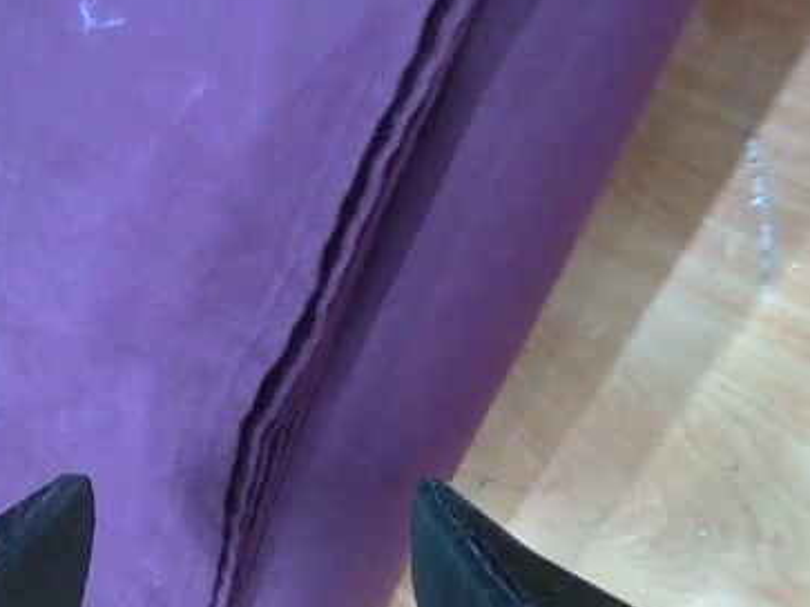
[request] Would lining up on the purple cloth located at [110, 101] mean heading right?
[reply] no
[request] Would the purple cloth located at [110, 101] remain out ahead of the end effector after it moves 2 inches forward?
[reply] yes
